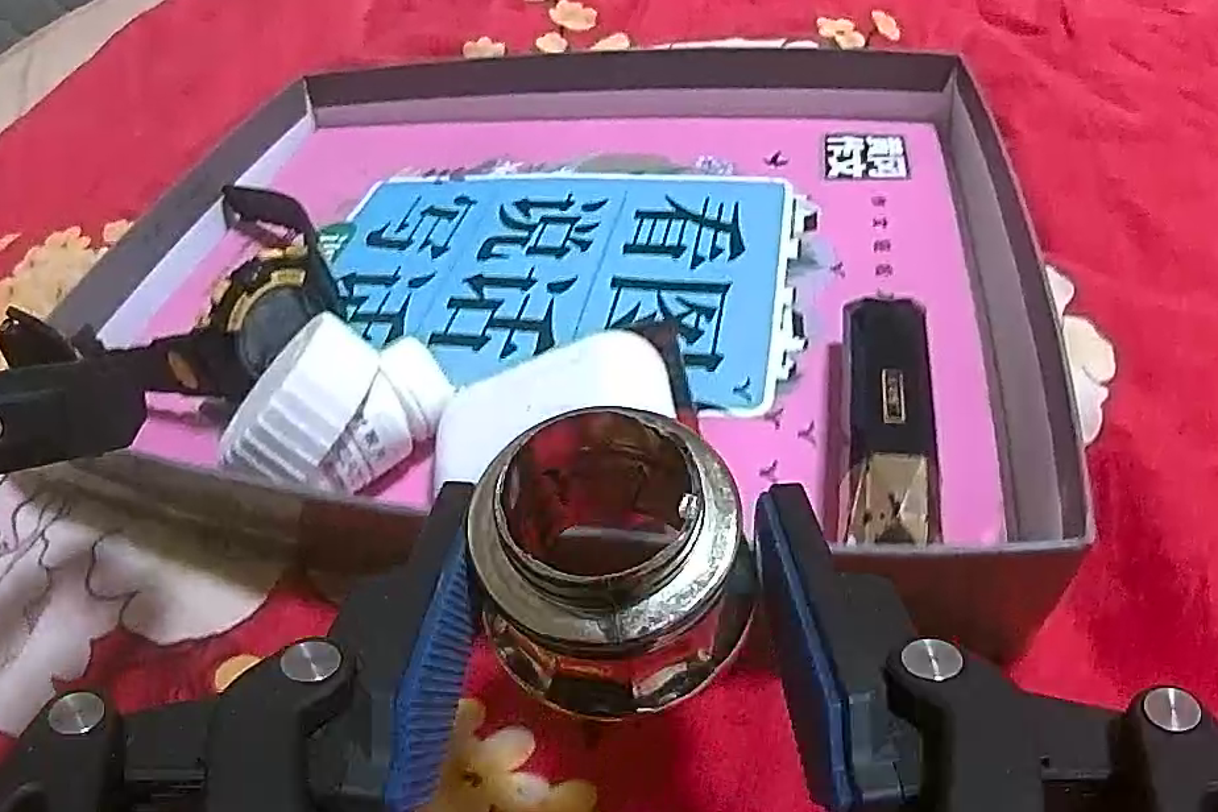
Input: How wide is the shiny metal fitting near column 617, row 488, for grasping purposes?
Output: 3.5cm
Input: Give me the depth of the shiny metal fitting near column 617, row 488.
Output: 11.9cm
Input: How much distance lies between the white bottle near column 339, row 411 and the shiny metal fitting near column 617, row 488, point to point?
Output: 9.1cm
